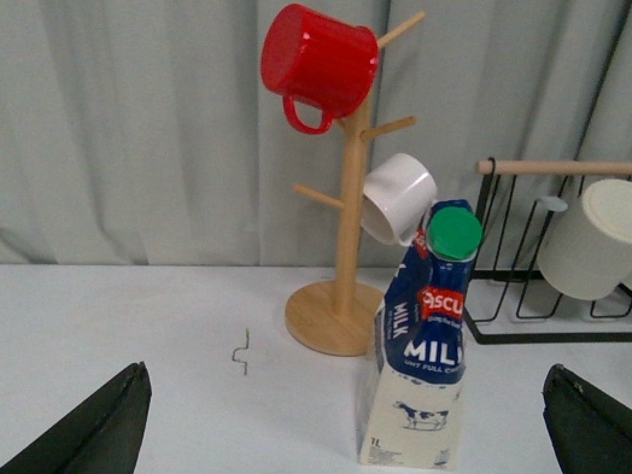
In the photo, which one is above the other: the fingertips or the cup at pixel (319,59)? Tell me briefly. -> In the photo, the cup at pixel (319,59) is above the fingertips.
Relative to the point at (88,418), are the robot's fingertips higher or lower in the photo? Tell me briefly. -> The robot's fingertips are higher in the photo.
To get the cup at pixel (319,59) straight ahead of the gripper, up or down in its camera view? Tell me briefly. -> Move up in the image.
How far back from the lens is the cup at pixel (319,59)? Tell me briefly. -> About 34.5 centimetres from the camera.
